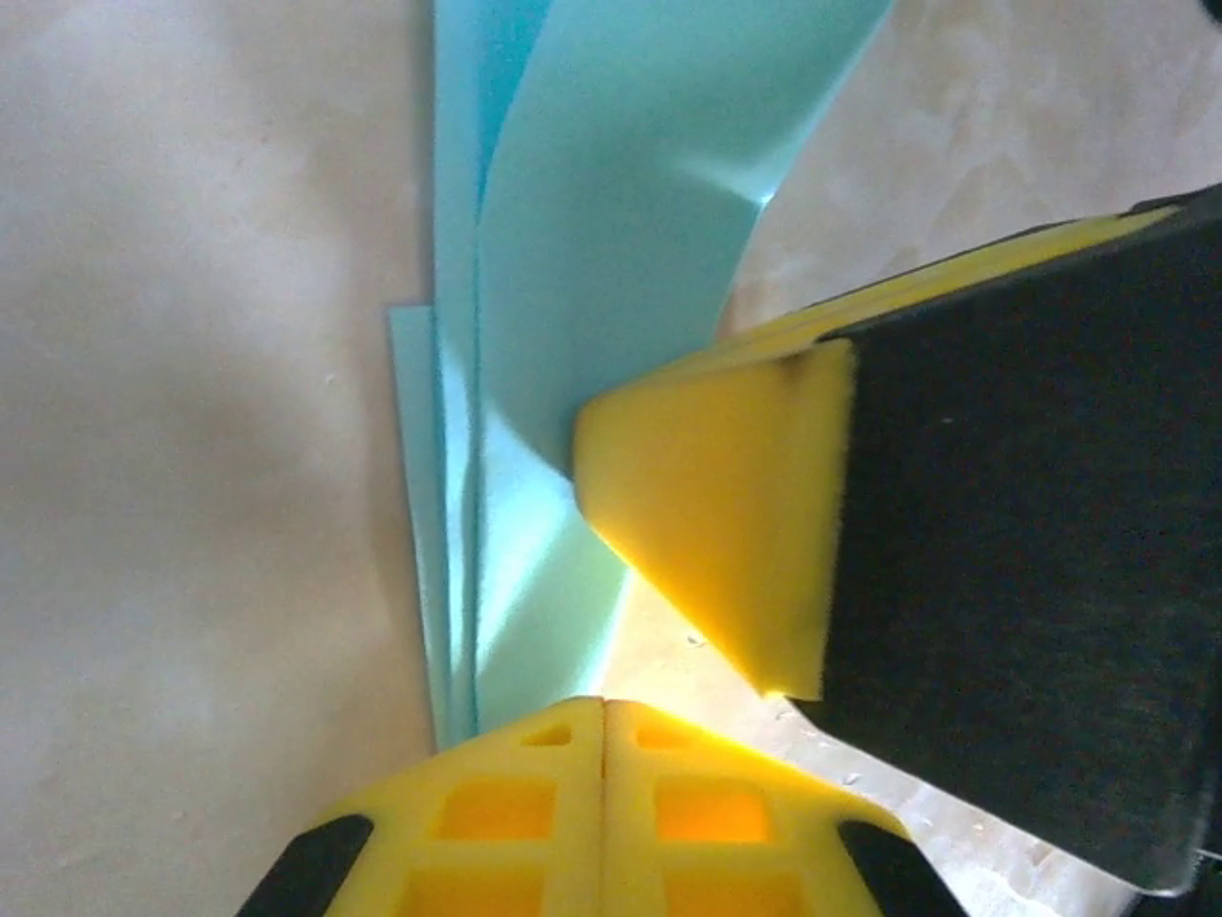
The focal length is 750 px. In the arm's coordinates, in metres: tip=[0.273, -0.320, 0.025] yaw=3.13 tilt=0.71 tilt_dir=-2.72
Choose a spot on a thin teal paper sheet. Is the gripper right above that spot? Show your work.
Thin teal paper sheet: pixel (617, 138)
Going straight down, the gripper lands at: (563, 710)
Gap right in the picture: about 0.007 m
Gap up in the picture: about 0.073 m
Picture right, in the arm's axes = (cos(yaw), sin(yaw)) = (cos(3.13), sin(3.13)) = (-1.000, 0.012)
Picture up, in the arm's axes = (-sin(yaw), cos(yaw)) = (-0.012, -1.000)
Move = gap right * picture right + gap up * picture up = 0.007 * (-1.000, 0.012) + 0.073 * (-0.012, -1.000) = (-0.008, -0.073) m
Goal = tip + move = (0.273, -0.320) + (-0.008, -0.073) = (0.265, -0.393) m
Distance to move = sqrt((-0.008)^2 + (-0.073)^2) = 0.073 m
Lined up (within 0.02 m)? 0.073 >= 0.02, so no
